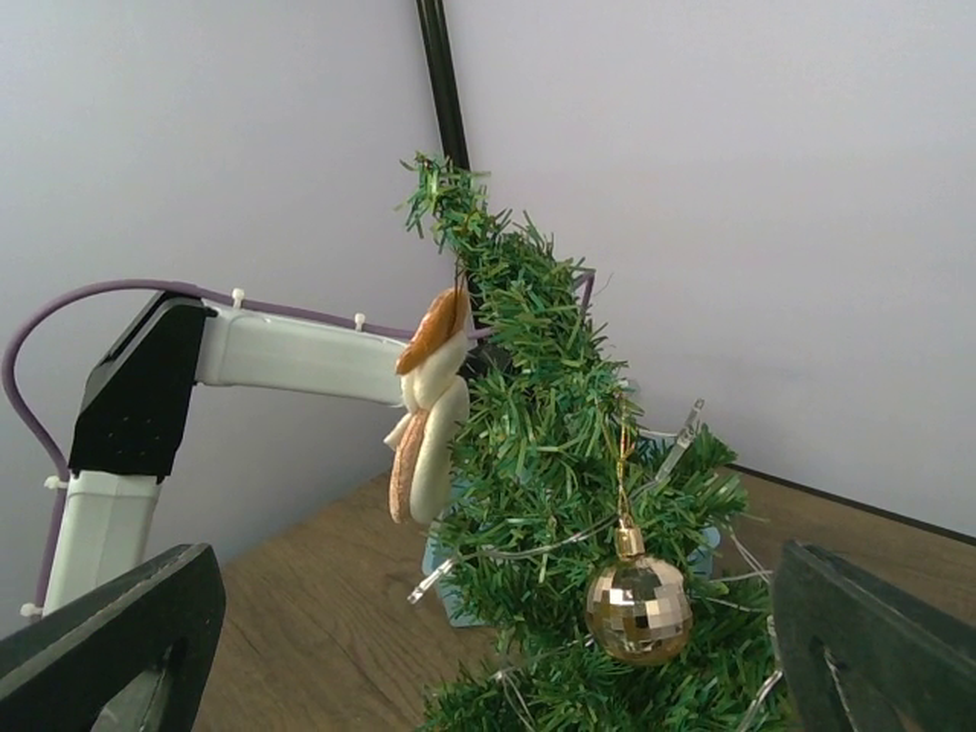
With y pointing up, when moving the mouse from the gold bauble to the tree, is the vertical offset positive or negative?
positive
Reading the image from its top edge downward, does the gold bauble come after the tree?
yes
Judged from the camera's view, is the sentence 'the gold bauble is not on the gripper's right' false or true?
false
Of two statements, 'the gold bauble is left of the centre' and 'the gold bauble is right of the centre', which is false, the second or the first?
the first
